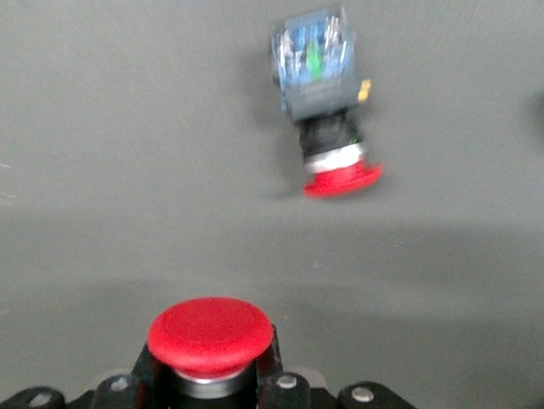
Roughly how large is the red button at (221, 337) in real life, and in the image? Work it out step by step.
Actual size ≈ 4.0 cm
Edge pixels: (147, 337), (272, 337)
Apparent size = 272 − 147 = 125 px
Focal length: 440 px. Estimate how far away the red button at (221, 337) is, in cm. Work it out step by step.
Depth = focal length × actual size / apparent size = 440 × 4.0 / 125 = 14.1 cm
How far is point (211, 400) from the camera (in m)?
0.13
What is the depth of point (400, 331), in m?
0.25
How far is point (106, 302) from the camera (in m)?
0.26
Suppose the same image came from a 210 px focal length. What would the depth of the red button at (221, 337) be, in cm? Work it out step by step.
Depth = focal length × actual size / apparent size = 210 × 4.0 / 125 = 6.7 cm
